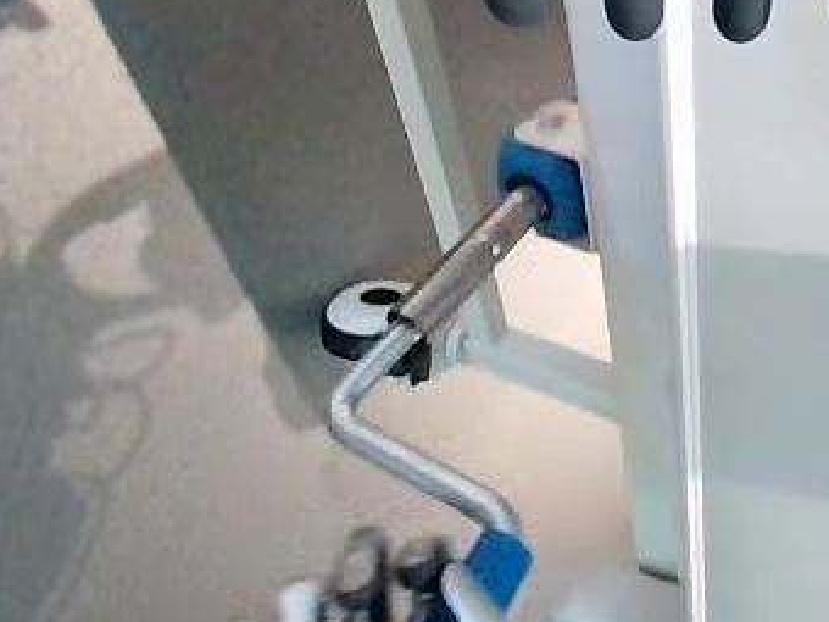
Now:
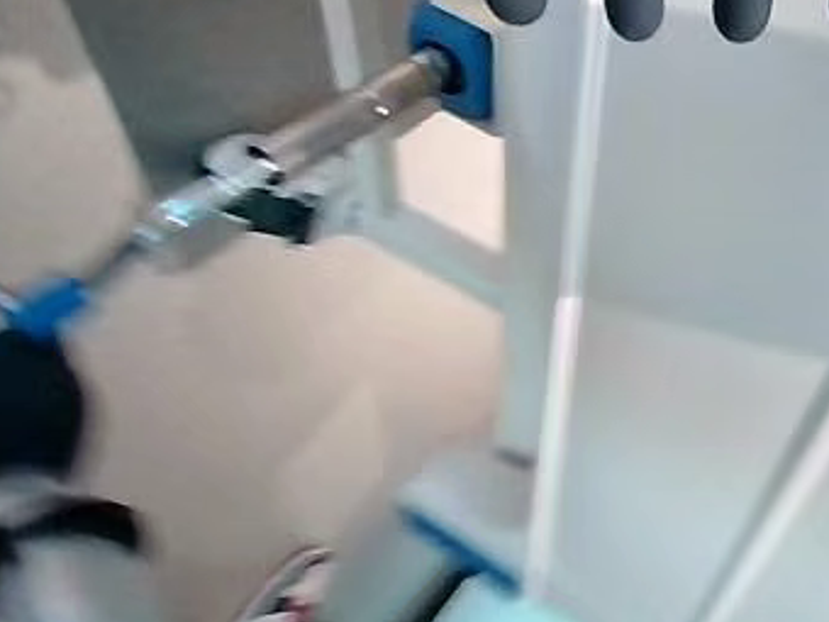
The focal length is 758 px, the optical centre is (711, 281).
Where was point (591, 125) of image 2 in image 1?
[690, 215]
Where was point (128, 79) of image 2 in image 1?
[252, 253]
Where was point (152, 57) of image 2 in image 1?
[271, 229]
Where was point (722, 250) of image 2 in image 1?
out of view
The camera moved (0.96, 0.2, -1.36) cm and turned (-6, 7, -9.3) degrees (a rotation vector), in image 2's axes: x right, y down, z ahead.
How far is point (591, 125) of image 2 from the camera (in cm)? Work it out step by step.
In image 1: (690, 215)
Lens distortion: small
Without the rotation = (690, 215) rotated by (6, -7, 9.3) degrees = (614, 123)
Shift in x = 614 - 591 = 23 px
Pixels from centre = 614 - 711 = -97 px
Depth = (focal length * move right - pixels from centre * move ahead) / shift = (758 * 0.96 - (-97) * (-1.36)) / 23 = (727.68 - 131.92) / 23 = 595.76 / 23 = 25.9 cm
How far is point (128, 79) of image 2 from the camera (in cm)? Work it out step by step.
In image 1: (252, 253)
Lens distortion: small
Without the rotation = (252, 253) rotated by (6, -7, 9.3) degrees = (125, 77)
Shift in x = 125 - 128 = -3 px, too small to triangulate
Estimated depth: about 55.6 cm
